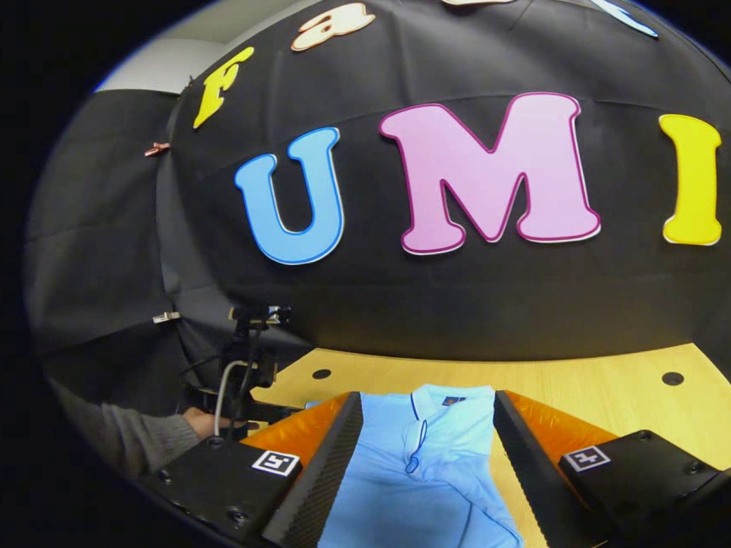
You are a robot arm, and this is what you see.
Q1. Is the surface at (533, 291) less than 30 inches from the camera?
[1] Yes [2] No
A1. 1

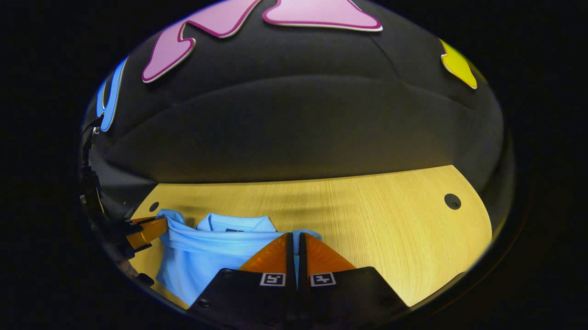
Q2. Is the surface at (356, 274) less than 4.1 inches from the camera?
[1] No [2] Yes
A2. 2

